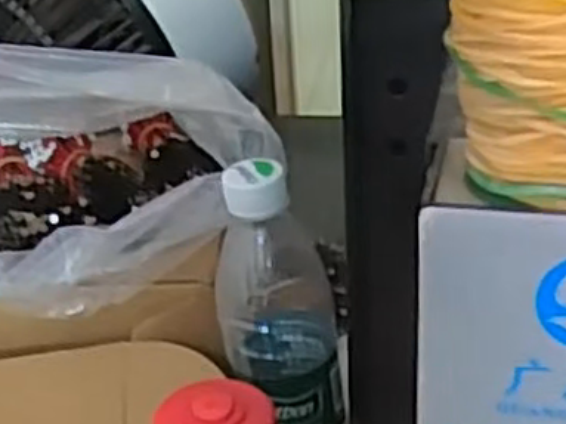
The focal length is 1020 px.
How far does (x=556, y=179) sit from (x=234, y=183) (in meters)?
0.340

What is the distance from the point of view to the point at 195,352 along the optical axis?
1.930 feet

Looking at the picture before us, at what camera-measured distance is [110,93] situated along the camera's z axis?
1.774ft

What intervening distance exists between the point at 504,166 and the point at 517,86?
0.018 metres

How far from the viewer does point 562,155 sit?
19.0cm

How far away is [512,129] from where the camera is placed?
189 mm

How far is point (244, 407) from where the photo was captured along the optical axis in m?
0.450

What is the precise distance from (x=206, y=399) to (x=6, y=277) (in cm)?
16.5

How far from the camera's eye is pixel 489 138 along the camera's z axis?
194mm

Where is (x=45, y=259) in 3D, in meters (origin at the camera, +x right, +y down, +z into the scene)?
(-0.132, 0.026, 0.561)

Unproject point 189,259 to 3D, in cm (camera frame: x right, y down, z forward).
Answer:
(-5.4, 2.7, 58.6)

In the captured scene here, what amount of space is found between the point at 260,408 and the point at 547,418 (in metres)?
0.255

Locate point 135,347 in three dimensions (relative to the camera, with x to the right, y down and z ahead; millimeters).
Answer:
(-86, 80, 592)

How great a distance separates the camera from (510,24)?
18.0 cm

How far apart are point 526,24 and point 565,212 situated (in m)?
0.036

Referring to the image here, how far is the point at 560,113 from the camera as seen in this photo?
18.4 cm

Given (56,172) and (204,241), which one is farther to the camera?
(56,172)

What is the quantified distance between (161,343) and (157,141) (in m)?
0.177

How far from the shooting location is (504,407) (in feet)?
0.690
